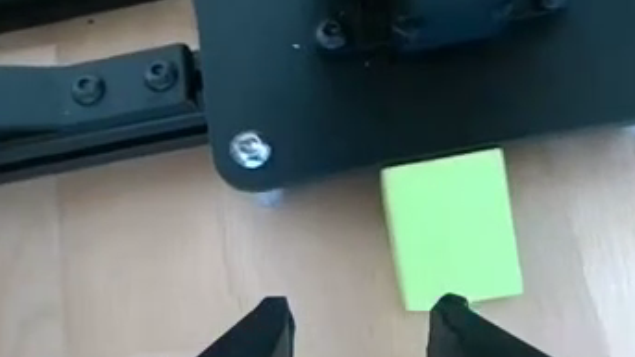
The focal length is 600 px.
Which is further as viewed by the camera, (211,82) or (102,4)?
(102,4)

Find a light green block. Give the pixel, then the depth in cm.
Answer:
(452, 230), 14.9 cm

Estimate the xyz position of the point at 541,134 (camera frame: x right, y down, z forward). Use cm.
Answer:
(5.5, -1.1, 15.0)

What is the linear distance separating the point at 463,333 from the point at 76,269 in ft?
0.39

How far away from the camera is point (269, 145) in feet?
0.50

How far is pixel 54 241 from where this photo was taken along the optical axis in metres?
0.17

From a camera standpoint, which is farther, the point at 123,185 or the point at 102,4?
the point at 102,4

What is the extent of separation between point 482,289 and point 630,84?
6.3cm

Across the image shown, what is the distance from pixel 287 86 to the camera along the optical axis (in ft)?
0.52

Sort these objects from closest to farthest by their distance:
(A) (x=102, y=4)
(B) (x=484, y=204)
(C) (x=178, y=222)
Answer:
(B) (x=484, y=204), (C) (x=178, y=222), (A) (x=102, y=4)

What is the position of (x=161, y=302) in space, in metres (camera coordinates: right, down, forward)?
(-0.042, 0.034, 0.159)

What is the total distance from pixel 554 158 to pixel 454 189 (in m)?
0.04

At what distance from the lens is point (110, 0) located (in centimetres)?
19.7

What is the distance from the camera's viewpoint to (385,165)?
0.15 m

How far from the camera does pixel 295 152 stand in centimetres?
15.1

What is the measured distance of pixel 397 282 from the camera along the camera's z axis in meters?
0.15

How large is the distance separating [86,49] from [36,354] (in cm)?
9.9

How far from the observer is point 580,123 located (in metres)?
0.15
